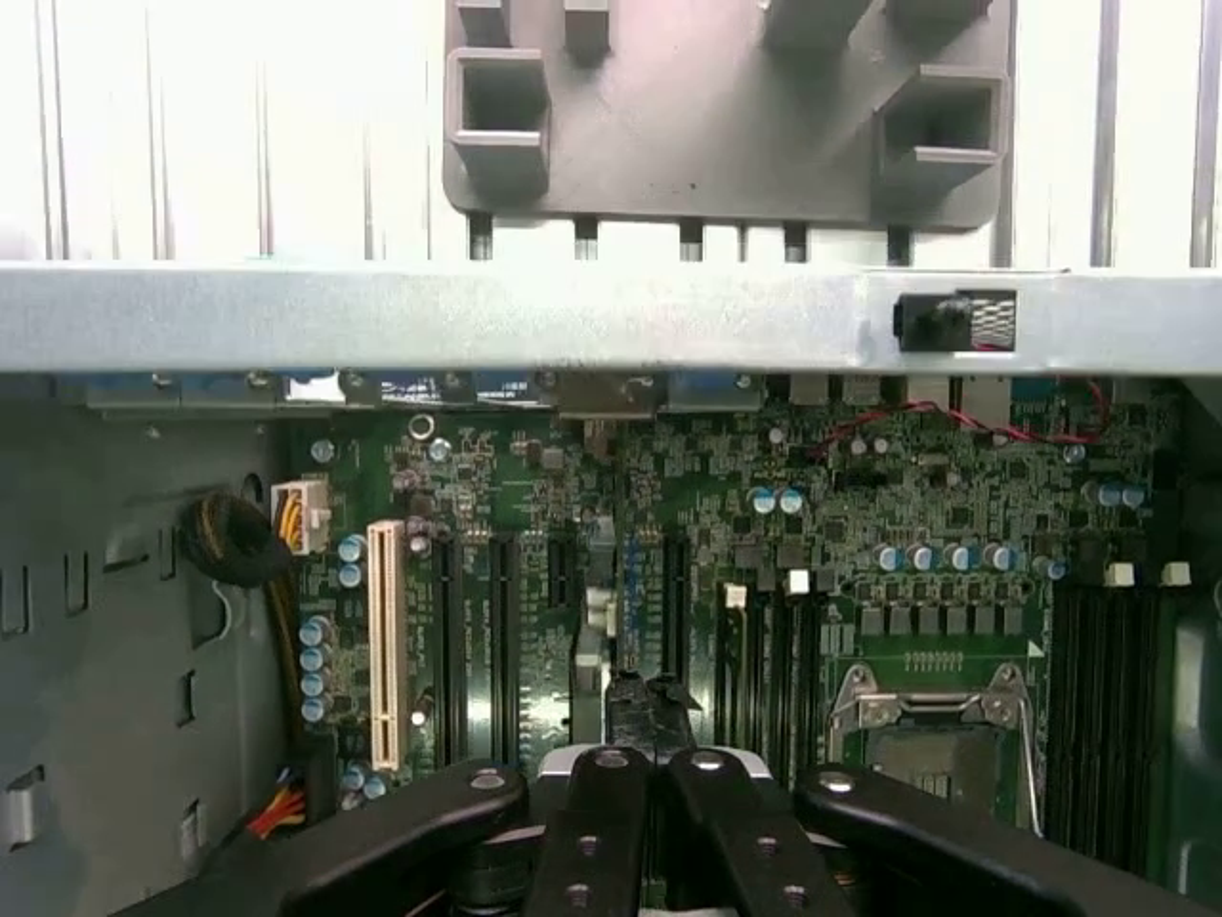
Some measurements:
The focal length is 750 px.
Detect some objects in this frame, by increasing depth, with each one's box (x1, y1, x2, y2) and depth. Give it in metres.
black cable bundle: [179, 493, 292, 588]; 0.207 m
green motherboard: [292, 386, 1178, 825]; 0.255 m
gray plastic tray: [443, 0, 1012, 229]; 0.281 m

